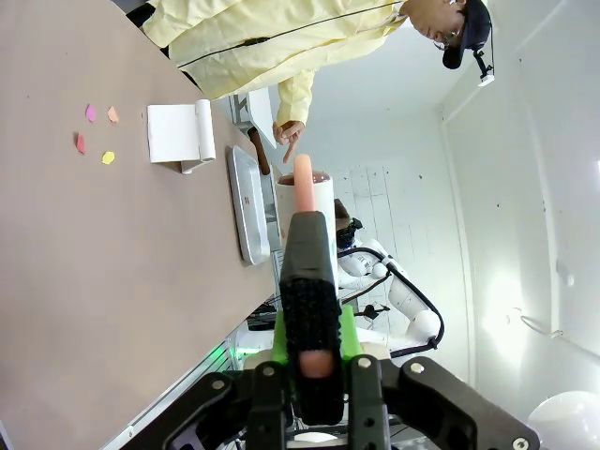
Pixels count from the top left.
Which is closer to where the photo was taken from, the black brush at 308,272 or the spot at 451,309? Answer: The black brush at 308,272.
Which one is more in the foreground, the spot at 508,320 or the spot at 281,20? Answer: The spot at 281,20.
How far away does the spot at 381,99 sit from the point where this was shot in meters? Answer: 3.52 m.
